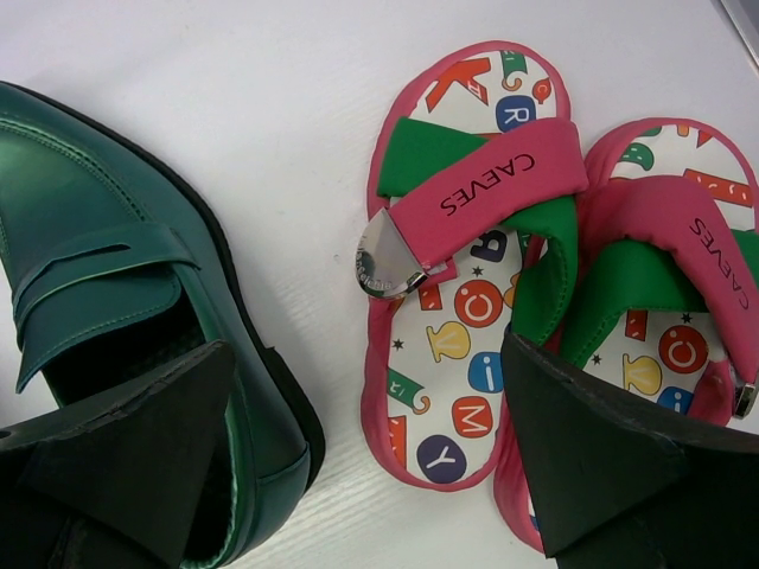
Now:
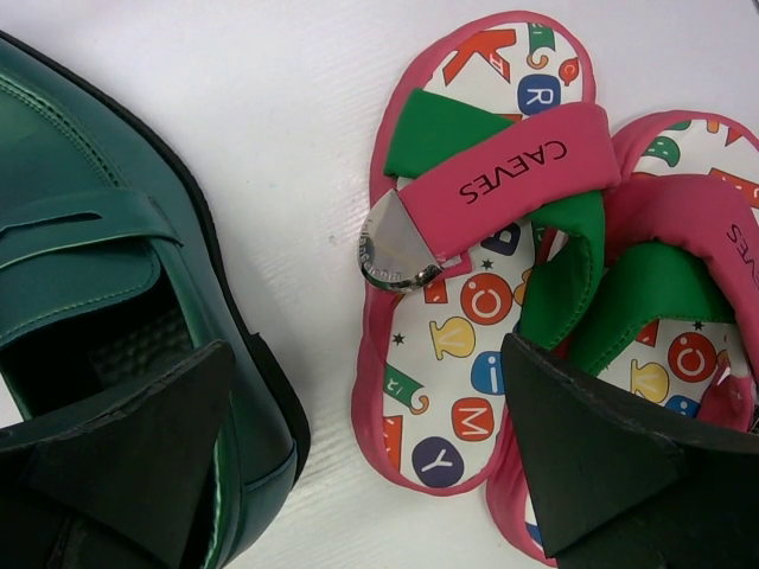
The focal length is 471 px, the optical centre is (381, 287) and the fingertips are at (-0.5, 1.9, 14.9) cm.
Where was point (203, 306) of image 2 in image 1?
[219, 321]
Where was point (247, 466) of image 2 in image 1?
[260, 464]
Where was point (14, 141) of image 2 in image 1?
[58, 188]
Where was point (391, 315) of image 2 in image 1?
[390, 322]
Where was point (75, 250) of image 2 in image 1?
[108, 277]
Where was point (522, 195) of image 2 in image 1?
[495, 204]
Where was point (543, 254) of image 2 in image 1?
[531, 259]
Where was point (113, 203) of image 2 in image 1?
[140, 235]
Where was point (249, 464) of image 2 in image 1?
[262, 462]
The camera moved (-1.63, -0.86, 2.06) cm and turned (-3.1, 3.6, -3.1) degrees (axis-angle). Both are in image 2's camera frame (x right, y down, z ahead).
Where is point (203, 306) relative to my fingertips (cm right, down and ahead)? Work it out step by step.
Same point in image 1: (219, 321)
Lens distortion: small
With the camera's turn undone = (219, 321) rotated by (3.1, -3.6, 3.1) degrees = (185, 286)
Disparity in y = 286 - 306 = -20 px
Pixels from centre = 286 - 287 = -1 px
Depth = (focal length * move down - pixels from centre * move ahead) / disparity = (471 * (-0.86) - (-1) * 2.06) / (-20) = (-405.06 - (-2.06)) / (-20) = -403 / (-20) = 20.1 cm
Right of the camera = (x - centre x) * depth / focal length = (203 - 381) * 20.1 / 471 = -7.6 cm
Down from the camera = (y - centre y) * depth / focal length = (306 - 287) * 20.1 / 471 = 0.8 cm
From the fingertips = (right, down, depth) - fingertips = (-7.6, 0.8, 20.1) - (-0.5, 1.9, 14.9) = (-7.1, -1.1, 5.2) cm
Would closing now pinch that exact spot? no
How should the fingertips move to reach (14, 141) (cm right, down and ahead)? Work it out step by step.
Same point in image 1: (58, 188)
Lens distortion: small
With the camera's turn undone = (58, 188) rotated by (3.1, -3.6, 3.1) degrees = (14, 136)
Disparity in y = 136 - 141 = -5 px, too small to triangulate
Depth: about 20.4 cm
Right of the camera: about -16.2 cm
Down from the camera: about -6.4 cm
From the fingertips = (right, down, depth) - fingertips = (-16.2, -6.4, 20.4) - (-0.5, 1.9, 14.9) = (-15.7, -8.3, 5.5) cm
Would closing now pinch that exact spot? no
